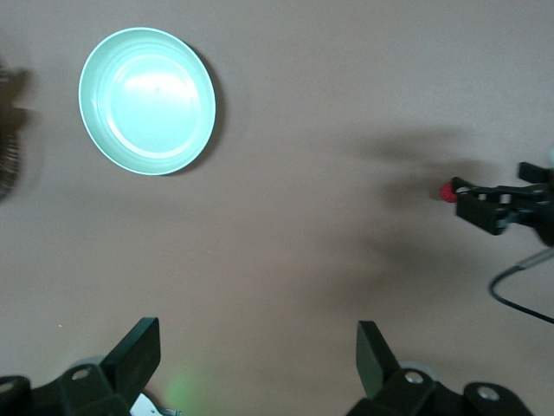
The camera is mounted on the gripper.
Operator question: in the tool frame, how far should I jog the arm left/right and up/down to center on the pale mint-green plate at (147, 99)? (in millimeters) It's 182 millimeters left and 196 millimeters up.
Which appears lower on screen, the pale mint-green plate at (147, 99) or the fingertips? In the frame, the fingertips appear lower than the pale mint-green plate at (147, 99).
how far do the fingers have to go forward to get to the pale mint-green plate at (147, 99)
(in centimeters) About 33.9 centimeters along the axis.
